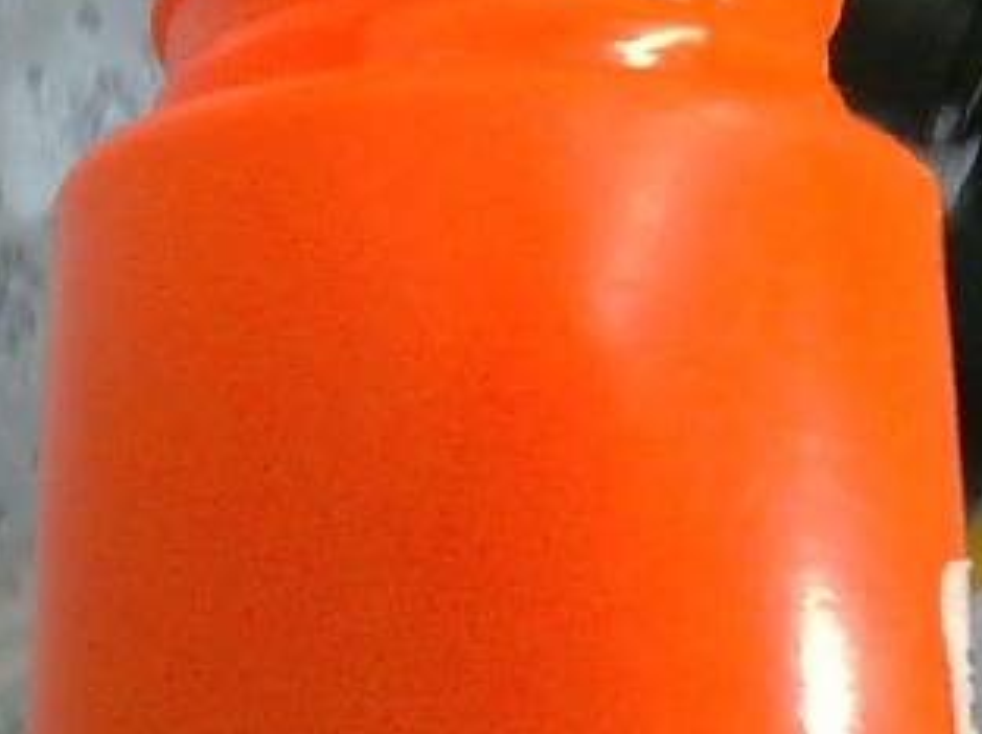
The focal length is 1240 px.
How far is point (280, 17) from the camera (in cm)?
6.2
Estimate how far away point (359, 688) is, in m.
0.051
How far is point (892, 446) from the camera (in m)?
0.060
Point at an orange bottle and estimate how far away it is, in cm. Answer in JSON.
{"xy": [497, 553], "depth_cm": 5.2}
